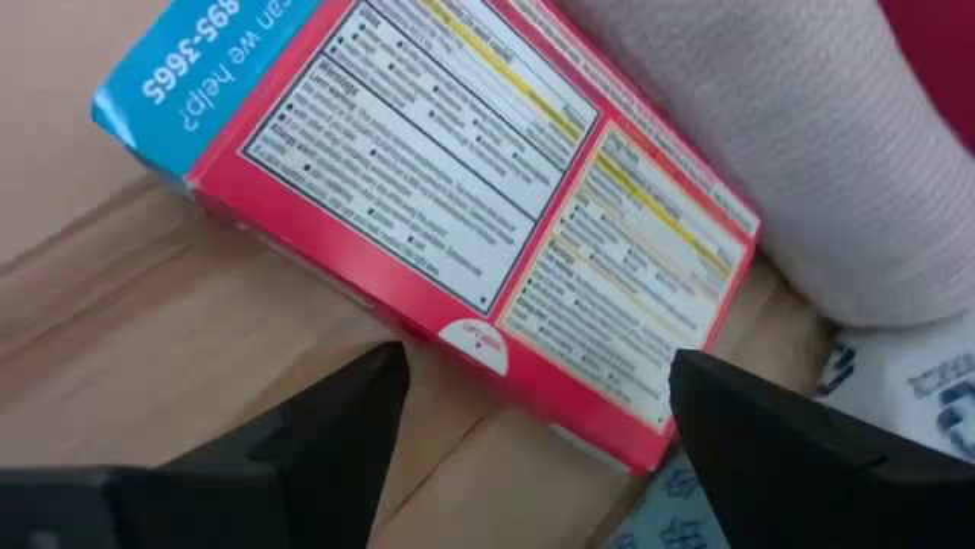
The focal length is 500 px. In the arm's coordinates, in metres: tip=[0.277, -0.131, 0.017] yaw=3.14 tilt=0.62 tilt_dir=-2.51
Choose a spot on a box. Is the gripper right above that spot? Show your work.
Box: pixel (442, 199)
Where the gripper would land: (537, 364)
Gap right in the picture: about -0.023 m
Gap up in the picture: about 0.035 m
Picture right, in the arm's axes = (cos(yaw), sin(yaw)) = (cos(3.14), sin(3.14)) = (-1.000, 0.002)
Picture up, in the arm's axes = (-sin(yaw), cos(yaw)) = (-0.002, -1.000)
Move = gap right * picture right + gap up * picture up = -0.023 * (-1.000, 0.002) + 0.035 * (-0.002, -1.000) = (0.023, -0.035) m
Target = tip + move = (0.277, -0.131) + (0.023, -0.035) = (0.300, -0.166) m
Length of the move = sqrt(0.023^2 + (-0.035)^2) = 0.042 m
Lined up (within 0.02 m)? 0.042 >= 0.02, so no
